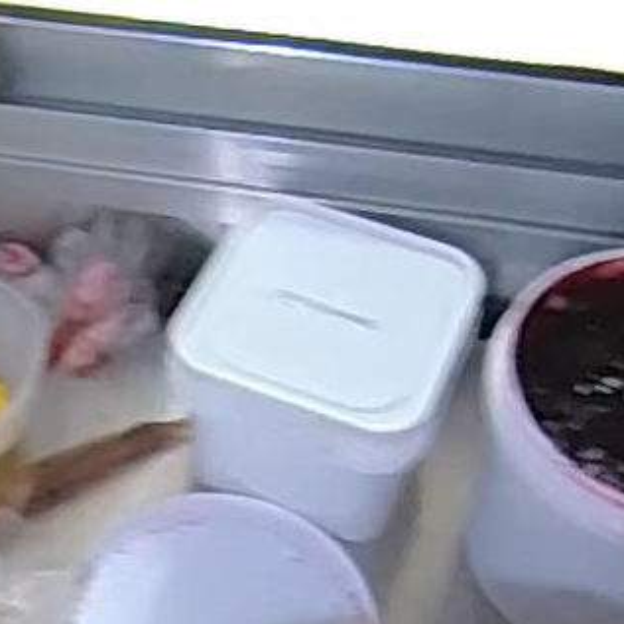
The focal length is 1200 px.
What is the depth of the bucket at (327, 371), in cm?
80.3
